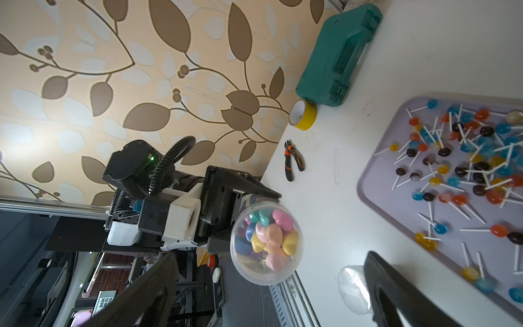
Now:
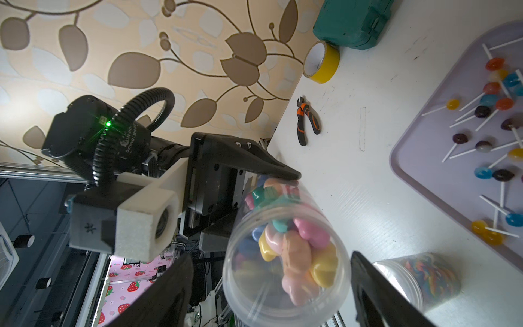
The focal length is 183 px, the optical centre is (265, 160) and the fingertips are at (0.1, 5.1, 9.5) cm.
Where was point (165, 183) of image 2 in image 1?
[192, 195]
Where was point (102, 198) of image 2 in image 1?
[159, 199]
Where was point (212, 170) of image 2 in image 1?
[219, 191]
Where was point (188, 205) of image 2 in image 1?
[200, 217]
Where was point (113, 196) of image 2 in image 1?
[164, 199]
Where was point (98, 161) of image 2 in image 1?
[154, 179]
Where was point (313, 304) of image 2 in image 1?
[284, 269]
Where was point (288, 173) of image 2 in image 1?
[272, 193]
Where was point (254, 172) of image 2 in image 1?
[249, 193]
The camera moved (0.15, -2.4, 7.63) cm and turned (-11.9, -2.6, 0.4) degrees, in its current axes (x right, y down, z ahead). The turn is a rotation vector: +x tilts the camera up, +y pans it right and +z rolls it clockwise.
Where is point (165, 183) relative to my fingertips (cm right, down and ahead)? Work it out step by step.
Same point in image 1: (192, 195)
Lens distortion: small
Corrected for the turn = (192, 195) rotated by (11.9, 2.6, -0.4) degrees = (203, 157)
Parallax in x = 203 − 165 = 38 px
Pixels from centre = 203 − 265 = -62 px
Depth = (focal length × move right − pixels from centre × move ahead) / parallax = (183 × 0.15 − (-62) × 7.63) / 38 = (27.45 − (-473.06)) / 38 = 500.51 / 38 = 13.2 cm
Right of the camera = (x − centre x) × depth / focal length = (165 − 265) × 13.2 / 183 = -7.2 cm
Down from the camera = (y − centre y) × depth / focal length = (183 − 160) × 13.2 / 183 = 1.7 cm
Offset = (right, down, depth) − fingertips = (-7.2, 1.7, 13.2) − (0.1, 5.1, 9.5) = (-7.3, -3.4, 3.7) cm
Is that point where the fingertips would close? no
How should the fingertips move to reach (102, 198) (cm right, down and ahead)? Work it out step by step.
Same point in image 1: (159, 199)
Lens distortion: small
Corrected for the turn = (159, 199) rotated by (11.9, 2.6, -0.4) degrees = (172, 161)
Parallax in x = 172 − 102 = 70 px
Pixels from centre = 172 − 265 = -93 px
Depth = (focal length × move right − pixels from centre × move ahead) / parallax = (183 × 0.15 − (-93) × 7.63) / 70 = (27.45 − (-709.59)) / 70 = 737.04 / 70 = 10.5 cm
Right of the camera = (x − centre x) × depth / focal length = (102 − 265) × 10.5 / 183 = -9.4 cm
Down from the camera = (y − centre y) × depth / focal length = (198 − 160) × 10.5 / 183 = 2.2 cm
Offset = (right, down, depth) − fingertips = (-9.4, 2.2, 10.5) − (0.1, 5.1, 9.5) = (-9.5, -2.9, 1.0) cm
Is that point where the fingertips would close? no
